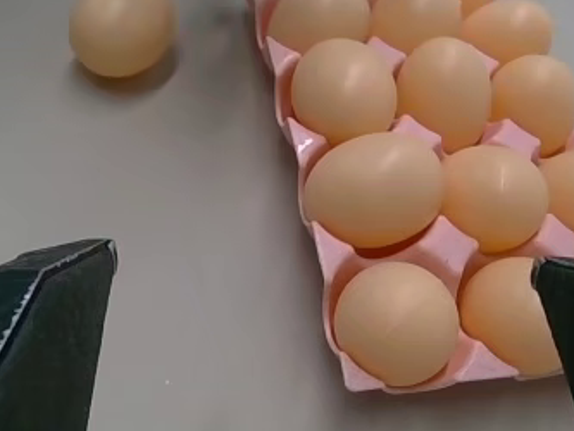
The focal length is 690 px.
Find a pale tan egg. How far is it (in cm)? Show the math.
Location: (395, 323)
Edge pixels: (354, 278), (441, 366)
Size in the image = √((441 − 354)² + (366 − 278)²) = 124 px
True size ≈ 3.8 cm
Distance from the camera = focal length × true size / size in the image = 690 × 3.8 / 124 = 21.1 cm
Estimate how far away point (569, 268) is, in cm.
9.4
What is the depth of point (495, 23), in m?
0.306
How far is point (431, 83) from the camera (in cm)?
26.8
